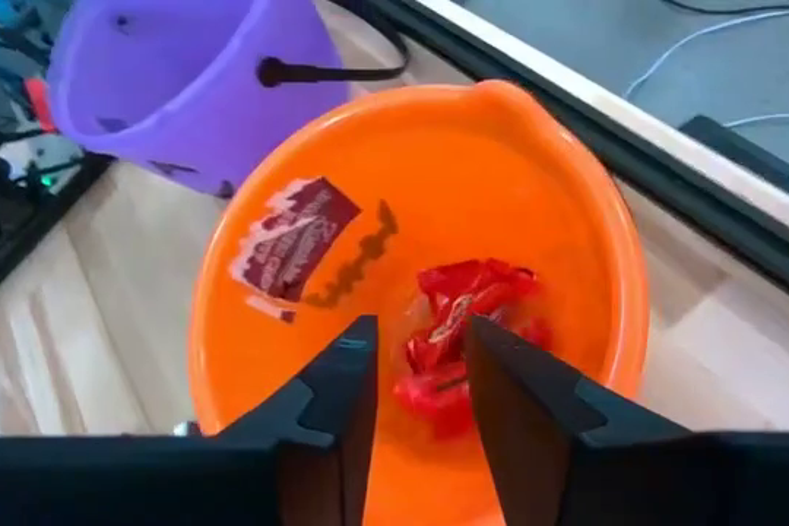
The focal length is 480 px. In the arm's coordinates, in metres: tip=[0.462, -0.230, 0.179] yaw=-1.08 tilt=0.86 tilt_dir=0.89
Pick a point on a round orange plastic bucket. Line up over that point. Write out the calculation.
Round orange plastic bucket: pixel (437, 176)
Where the gripper would land: (541, 414)
Gap right in the picture ~ -0.022 m
Gap up in the picture ~ 0.097 m
Picture right, in the arm's axes = (cos(yaw), sin(yaw)) = (cos(-1.08), sin(-1.08)) = (0.471, -0.882)
Picture up, in the arm's axes = (-sin(yaw), cos(yaw)) = (0.882, 0.471)
Move = gap right * picture right + gap up * picture up = -0.022 * (0.471, -0.882) + 0.097 * (0.882, 0.471) = (0.075, 0.065) m
Target = tip + move = (0.462, -0.230) + (0.075, 0.065) = (0.537, -0.165) m
Distance to move = sqrt(0.075**2 + 0.065**2) = 0.099 m
Already lined up (within 0.02 m)? 0.099 >= 0.02, so no
